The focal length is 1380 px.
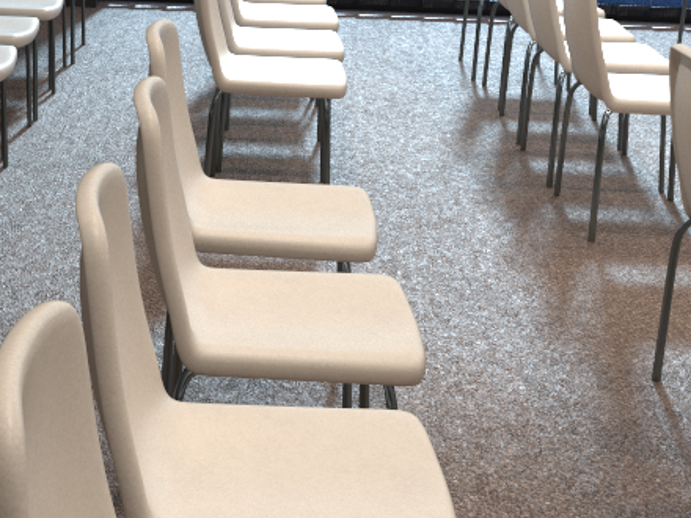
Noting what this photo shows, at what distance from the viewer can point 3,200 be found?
15.6 feet

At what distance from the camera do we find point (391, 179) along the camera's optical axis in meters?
5.29

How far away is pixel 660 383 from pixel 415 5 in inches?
215

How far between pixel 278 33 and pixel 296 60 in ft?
1.80

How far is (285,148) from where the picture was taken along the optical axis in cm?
561

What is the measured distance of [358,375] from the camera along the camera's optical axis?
254 cm

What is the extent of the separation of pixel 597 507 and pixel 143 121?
1.33 metres

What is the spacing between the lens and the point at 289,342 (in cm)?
258

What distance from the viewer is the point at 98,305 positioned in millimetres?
1830

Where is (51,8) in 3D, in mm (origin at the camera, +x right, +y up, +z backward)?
(-1248, 1042, -5723)

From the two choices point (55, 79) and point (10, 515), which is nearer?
point (10, 515)

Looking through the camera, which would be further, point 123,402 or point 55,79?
point 55,79

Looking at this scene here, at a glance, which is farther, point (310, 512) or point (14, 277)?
point (14, 277)

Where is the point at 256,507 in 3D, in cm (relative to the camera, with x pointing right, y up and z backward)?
(-13, -34, -207)

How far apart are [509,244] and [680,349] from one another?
85 cm

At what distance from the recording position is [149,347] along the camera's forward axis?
2.26 m

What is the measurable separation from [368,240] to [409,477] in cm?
102

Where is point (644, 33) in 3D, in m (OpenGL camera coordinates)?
(1.84, 1.38, -8.63)

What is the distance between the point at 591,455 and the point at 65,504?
1.92 meters

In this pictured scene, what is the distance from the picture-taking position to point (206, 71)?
690 cm

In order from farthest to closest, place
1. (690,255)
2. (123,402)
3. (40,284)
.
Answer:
(690,255), (40,284), (123,402)

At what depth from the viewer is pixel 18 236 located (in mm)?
4409

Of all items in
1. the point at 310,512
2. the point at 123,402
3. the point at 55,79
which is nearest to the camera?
the point at 123,402
